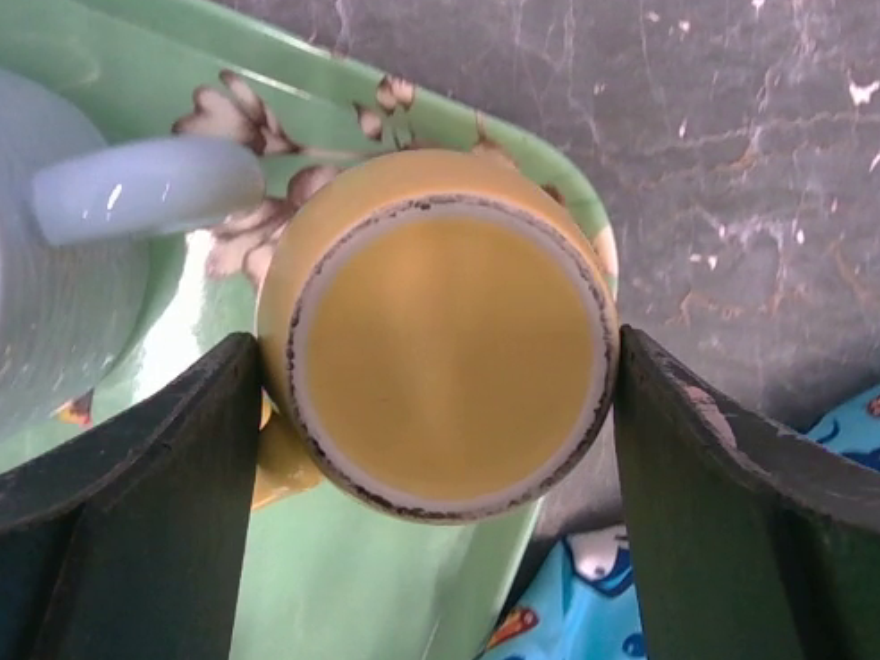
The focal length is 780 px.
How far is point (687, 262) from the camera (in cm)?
24.6
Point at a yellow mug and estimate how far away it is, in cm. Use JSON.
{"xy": [439, 324], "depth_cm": 11.7}
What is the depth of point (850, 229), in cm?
25.3
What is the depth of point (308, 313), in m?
0.115
